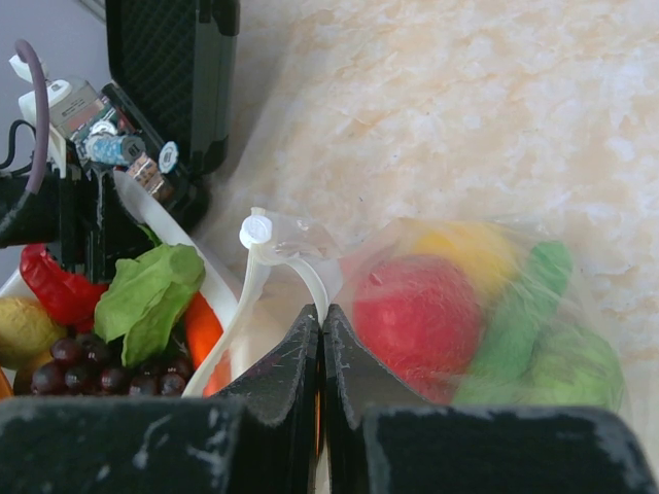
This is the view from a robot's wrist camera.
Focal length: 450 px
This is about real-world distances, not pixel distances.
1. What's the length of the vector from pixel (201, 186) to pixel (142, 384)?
28.6 centimeters
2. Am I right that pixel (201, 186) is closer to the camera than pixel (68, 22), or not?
Yes
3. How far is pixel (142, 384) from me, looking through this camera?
33.5 centimeters
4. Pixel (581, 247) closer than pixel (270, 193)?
Yes
